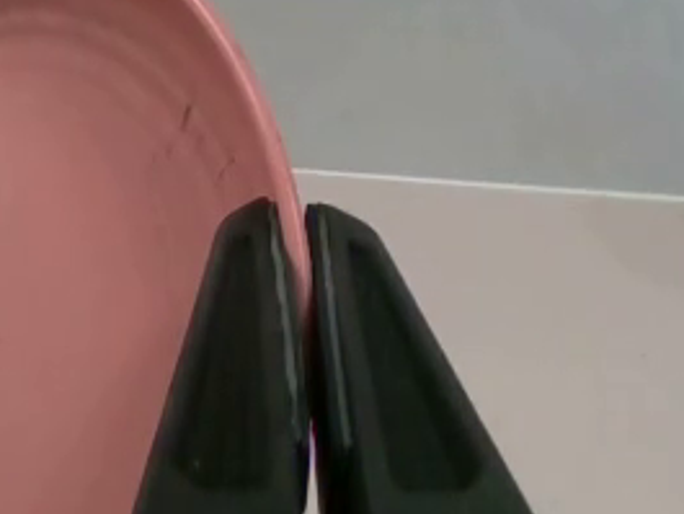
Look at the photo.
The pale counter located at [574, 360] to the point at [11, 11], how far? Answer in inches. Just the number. 21.3
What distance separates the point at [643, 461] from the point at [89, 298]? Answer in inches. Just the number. 18.9
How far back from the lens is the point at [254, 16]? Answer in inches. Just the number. 28.7
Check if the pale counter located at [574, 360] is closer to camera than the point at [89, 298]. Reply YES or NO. NO.
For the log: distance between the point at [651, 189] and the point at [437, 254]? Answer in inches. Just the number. 7.4
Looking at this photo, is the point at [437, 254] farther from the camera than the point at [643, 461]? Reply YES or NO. YES.
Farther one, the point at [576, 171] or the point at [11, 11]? point at [576, 171]
